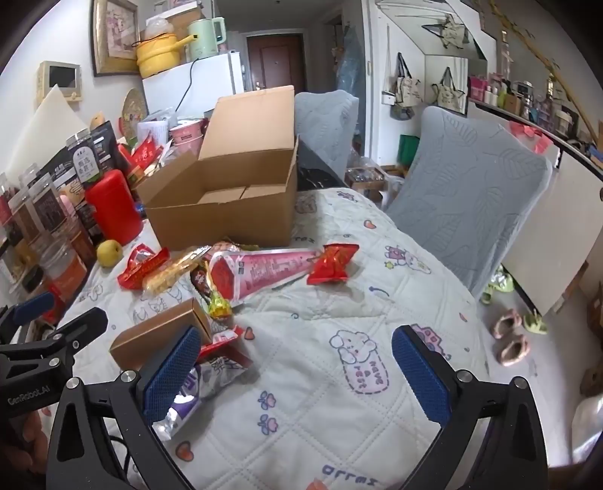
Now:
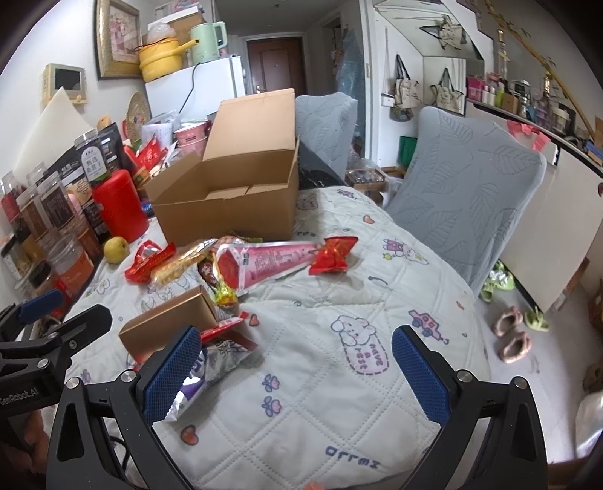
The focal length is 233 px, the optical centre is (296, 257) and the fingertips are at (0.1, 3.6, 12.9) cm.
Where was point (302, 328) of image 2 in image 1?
[299, 344]
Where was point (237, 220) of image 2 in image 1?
[233, 224]
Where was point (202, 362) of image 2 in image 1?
[195, 380]
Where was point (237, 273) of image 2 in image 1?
[231, 283]
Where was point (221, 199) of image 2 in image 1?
[216, 203]
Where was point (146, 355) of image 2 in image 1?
[139, 366]
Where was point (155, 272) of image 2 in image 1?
[148, 280]
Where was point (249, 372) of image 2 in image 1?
[244, 388]
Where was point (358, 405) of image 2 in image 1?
[356, 425]
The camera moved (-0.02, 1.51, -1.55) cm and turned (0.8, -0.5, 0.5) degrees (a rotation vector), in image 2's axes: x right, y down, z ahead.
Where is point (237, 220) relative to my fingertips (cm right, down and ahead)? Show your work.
Same point in image 1: (233, 224)
Lens distortion: small
Without the rotation = (233, 224) rotated by (-0.8, 0.5, -0.5) degrees = (235, 228)
Parallax in y = 228 - 220 = 8 px, too small to triangulate
Depth ≈ 33.6 cm
Right of the camera ≈ -8.7 cm
Down from the camera ≈ -5.5 cm
From the fingertips = (right, down, depth) - fingertips = (-8.7, -5.5, 33.6) - (0.1, 3.6, 12.9) = (-8.8, -9.1, 20.7) cm
If I closed now, would that point be between the fingertips? no
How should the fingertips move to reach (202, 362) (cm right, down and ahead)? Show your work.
Same point in image 1: (195, 380)
Lens distortion: too large to triangulate
Depth ≈ 18.4 cm
Right of the camera ≈ -8.6 cm
Down from the camera ≈ 9.6 cm
From the fingertips = (right, down, depth) - fingertips = (-8.6, 9.6, 18.4) - (0.1, 3.6, 12.9) = (-8.7, 6.0, 5.5) cm
If I closed now, would that point be between the fingertips? no
